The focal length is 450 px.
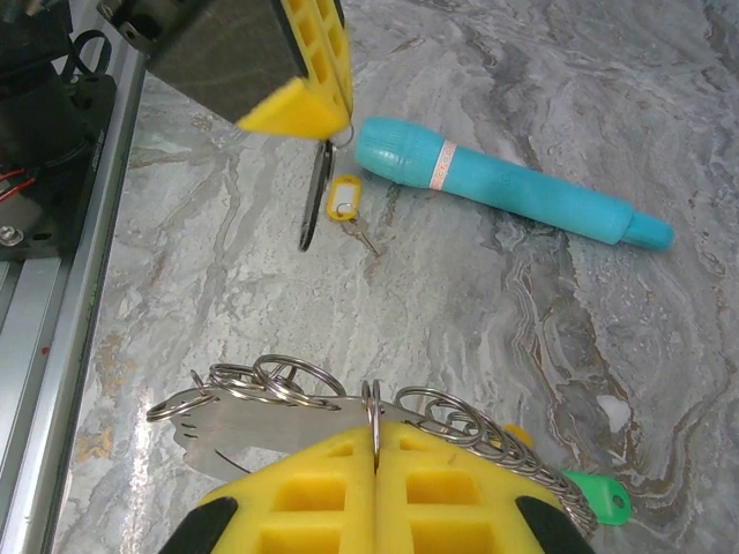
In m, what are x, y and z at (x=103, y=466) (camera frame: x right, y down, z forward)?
(-0.132, 0.093, 0.219)

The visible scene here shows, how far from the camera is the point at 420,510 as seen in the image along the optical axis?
60 millimetres

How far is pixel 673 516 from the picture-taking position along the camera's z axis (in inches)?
8.91

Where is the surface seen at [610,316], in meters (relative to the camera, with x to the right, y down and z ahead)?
(0.157, 0.026, 0.295)

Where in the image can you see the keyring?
(266,421)

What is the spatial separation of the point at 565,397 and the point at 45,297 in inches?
12.50

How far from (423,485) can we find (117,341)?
242 mm

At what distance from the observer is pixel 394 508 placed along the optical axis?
61 millimetres

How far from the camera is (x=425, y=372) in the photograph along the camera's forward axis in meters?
0.262

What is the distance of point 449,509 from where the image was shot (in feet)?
0.199

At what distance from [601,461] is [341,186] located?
244 millimetres

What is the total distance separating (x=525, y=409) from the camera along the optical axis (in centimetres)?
25.4

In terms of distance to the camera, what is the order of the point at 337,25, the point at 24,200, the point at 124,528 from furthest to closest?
the point at 24,200 > the point at 124,528 > the point at 337,25

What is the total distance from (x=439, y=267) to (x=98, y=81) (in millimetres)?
335

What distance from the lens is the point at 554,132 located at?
0.409 m

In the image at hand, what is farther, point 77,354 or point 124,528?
point 77,354

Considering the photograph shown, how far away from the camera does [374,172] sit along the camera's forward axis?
33.9 centimetres

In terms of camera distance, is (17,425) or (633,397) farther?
(633,397)
